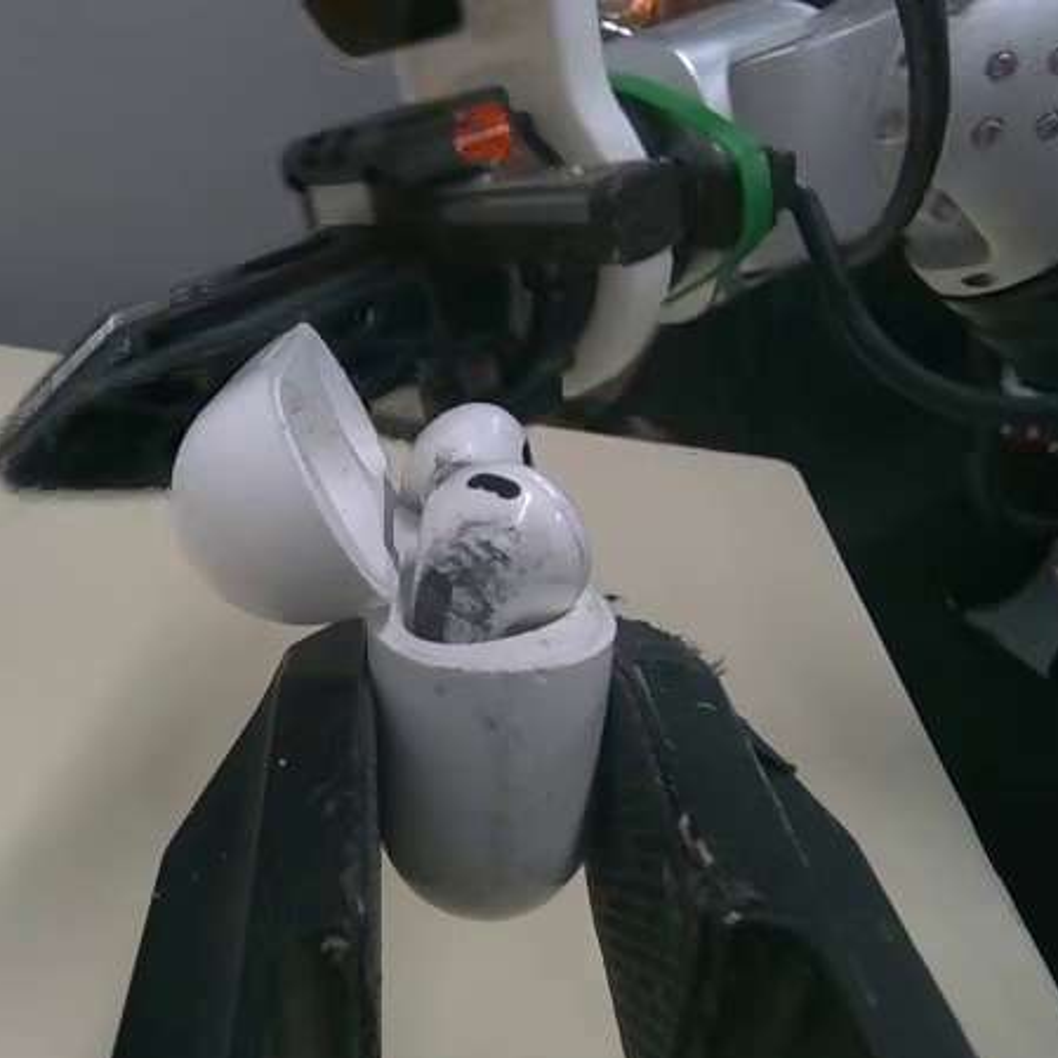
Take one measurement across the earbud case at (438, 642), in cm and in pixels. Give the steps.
Real size ≈ 5.1 cm
Edge pixels: (250, 362), (579, 851)
Apparent size = sqrt((579 - 250)^2 + (851 - 362)^2) = 589 px
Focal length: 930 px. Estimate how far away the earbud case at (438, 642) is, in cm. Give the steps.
Distance = focal length * real size / apparent size = 930 * 5.1 / 589 = 8.1 cm
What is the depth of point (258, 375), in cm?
8.1
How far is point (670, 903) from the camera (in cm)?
6.2
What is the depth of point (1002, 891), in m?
0.27
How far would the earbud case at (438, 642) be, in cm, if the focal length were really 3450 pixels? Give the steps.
Distance = focal length * real size / apparent size = 3450 * 5.1 / 589 = 29.9 cm
